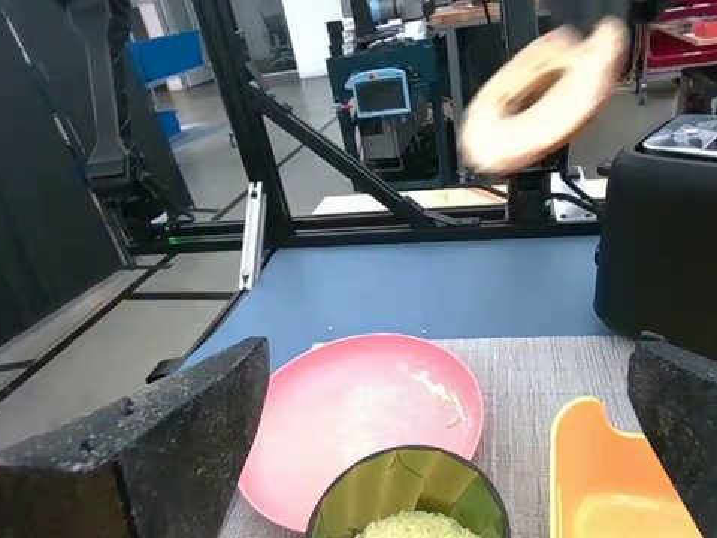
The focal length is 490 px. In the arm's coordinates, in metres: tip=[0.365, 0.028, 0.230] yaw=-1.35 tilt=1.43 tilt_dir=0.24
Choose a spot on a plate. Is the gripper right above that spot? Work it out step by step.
Plate: pixel (377, 393)
Going straight down, the gripper lands: below the image
Offset right in the image ≈ -0.066 m
Offset up in the image ≈ 0.227 m
Image right, in the arm's axes = (cos(yaw), sin(yaw)) = (cos(-1.35), sin(-1.35)) = (0.219, -0.976)
Image up, in the arm's axes = (-sin(yaw), cos(yaw)) = (0.976, 0.219)
Move = offset right * image right + offset up * image up = -0.066 * (0.219, -0.976) + 0.227 * (0.976, 0.219) = (0.207, 0.114) m
Target = tip + move = (0.365, 0.028) + (0.207, 0.114) = (0.572, 0.142) m
Distance to move = sqrt(0.207^2 + 0.114^2) = 0.236 m
Lined up (within 0.02 m)? 0.236 >= 0.02, so no
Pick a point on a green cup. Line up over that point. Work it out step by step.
Green cup: pixel (411, 478)
Going straight down, the gripper lands: below the image
Offset right in the image ≈ -0.027 m
Offset up in the image ≈ 0.077 m
Image right, in the arm's axes = (cos(yaw), sin(yaw)) = (cos(-1.35), sin(-1.35)) = (0.219, -0.976)
Image up, in the arm's axes = (-sin(yaw), cos(yaw)) = (0.976, 0.219)
Move = offset right * image right + offset up * image up = -0.027 * (0.219, -0.976) + 0.077 * (0.976, 0.219) = (0.069, 0.043) m
Target = tip + move = (0.365, 0.028) + (0.069, 0.043) = (0.434, 0.071) m
Distance to move = sqrt(0.069^2 + 0.043^2) = 0.081 m
Already lined up (within 0.02 m)? 0.081 >= 0.02, so no
